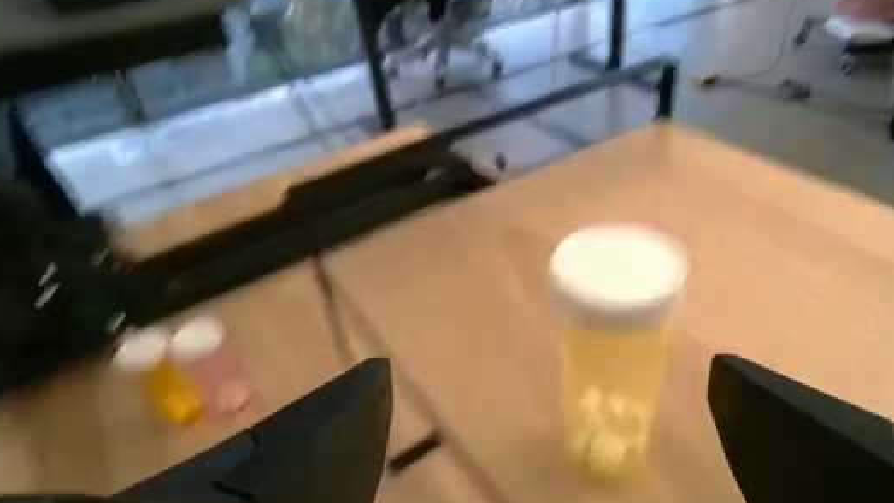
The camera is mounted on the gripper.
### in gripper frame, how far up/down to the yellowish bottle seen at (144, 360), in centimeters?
The gripper should go 9.6 cm down.

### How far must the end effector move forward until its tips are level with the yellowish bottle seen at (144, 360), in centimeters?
18.2 cm forward.

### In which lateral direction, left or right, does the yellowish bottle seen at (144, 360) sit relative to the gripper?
Confirmed: left.

